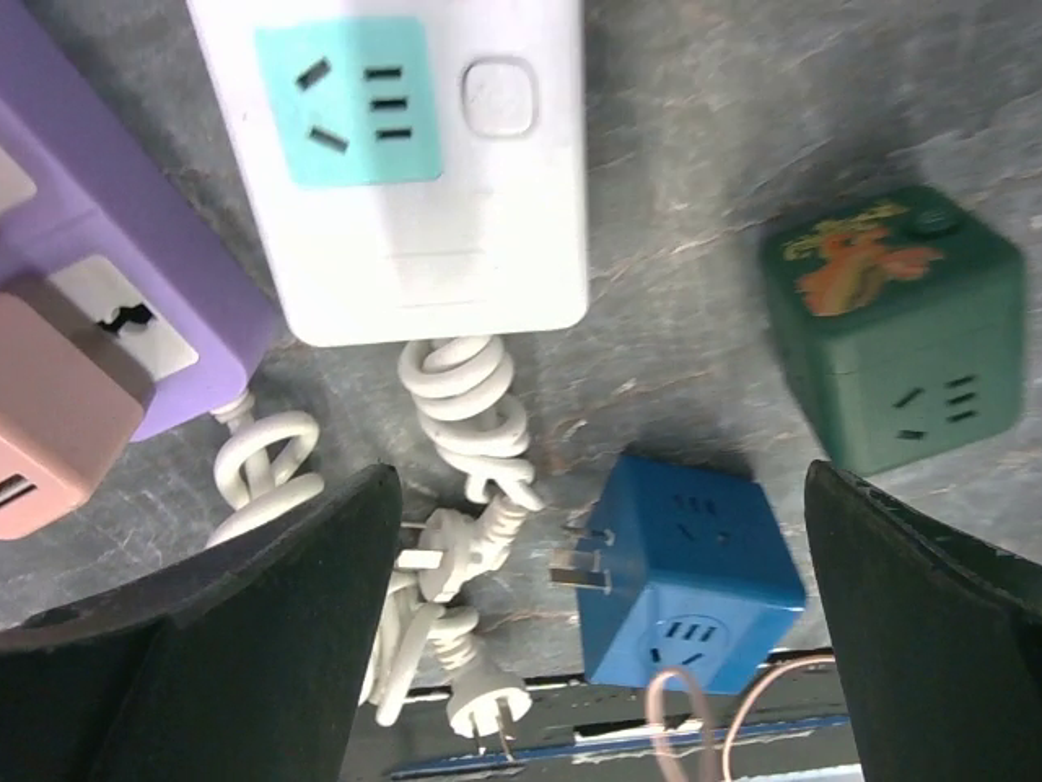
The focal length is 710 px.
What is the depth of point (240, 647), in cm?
8.4
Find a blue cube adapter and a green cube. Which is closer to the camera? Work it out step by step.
Blue cube adapter: at (689, 562), depth ≈ 22.2 cm
Green cube: at (901, 318), depth ≈ 16.9 cm
Depths: 16.9 < 22.2
Answer: green cube
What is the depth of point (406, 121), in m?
0.154
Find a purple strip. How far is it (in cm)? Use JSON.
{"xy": [87, 277], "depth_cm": 16.5}
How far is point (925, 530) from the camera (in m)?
0.104
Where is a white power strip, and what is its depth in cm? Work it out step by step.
Position in the image: (412, 163)
Edges: (242, 173), (584, 168)
Size in pixels = √((584 - 242)² + (173 - 168)²) = 342 px
Physical size ≈ 7.7 cm
Depth = focal length × physical size / size in pixels = 710 × 7.7 / 342 = 16.0 cm
